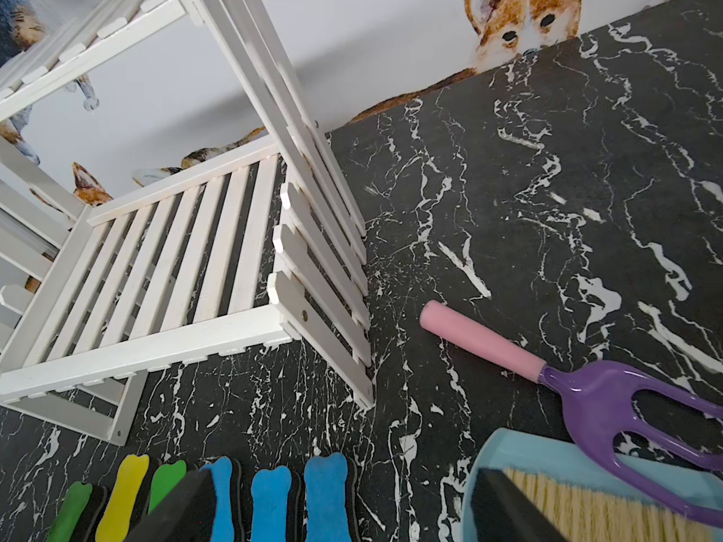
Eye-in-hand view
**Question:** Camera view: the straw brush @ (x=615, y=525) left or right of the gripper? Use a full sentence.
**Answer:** The straw brush @ (x=615, y=525) lies to the gripper's right.

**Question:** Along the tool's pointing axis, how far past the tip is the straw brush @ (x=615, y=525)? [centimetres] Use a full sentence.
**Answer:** In the gripper's forward direction, the gap from the tips to the straw brush @ (x=615, y=525) measures 7.7 centimetres.

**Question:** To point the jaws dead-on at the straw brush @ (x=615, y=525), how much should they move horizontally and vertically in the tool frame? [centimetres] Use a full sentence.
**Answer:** To line the gripper up with the straw brush @ (x=615, y=525) in its own frame, it should move 15.4 centimetres to the right and 13.6 centimetres down.

